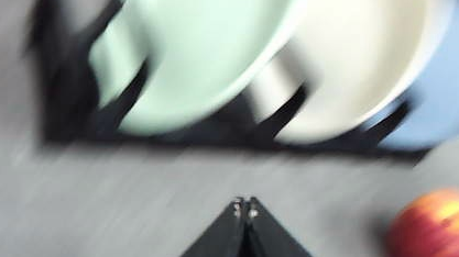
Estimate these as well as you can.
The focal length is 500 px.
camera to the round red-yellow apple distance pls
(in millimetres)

373 millimeters

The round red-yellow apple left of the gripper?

no

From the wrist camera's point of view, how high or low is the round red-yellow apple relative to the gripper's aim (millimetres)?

down 148 millimeters

